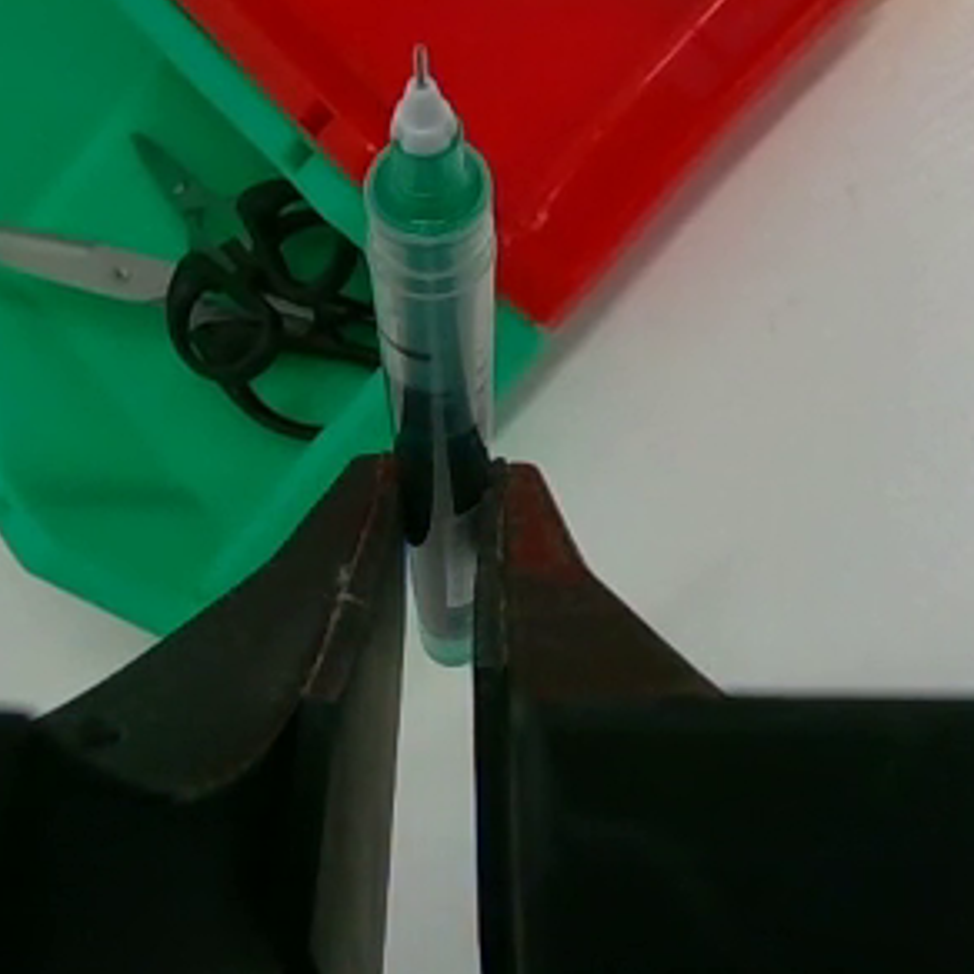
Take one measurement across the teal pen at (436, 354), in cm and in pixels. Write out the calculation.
Real span ≈ 1.1 cm
Edges: (380, 358), (490, 352)
Span in the image = √((490 − 380)² + (358 − 352)²) = 110 px
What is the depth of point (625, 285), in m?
0.342
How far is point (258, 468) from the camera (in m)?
0.373
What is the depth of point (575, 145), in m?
0.303
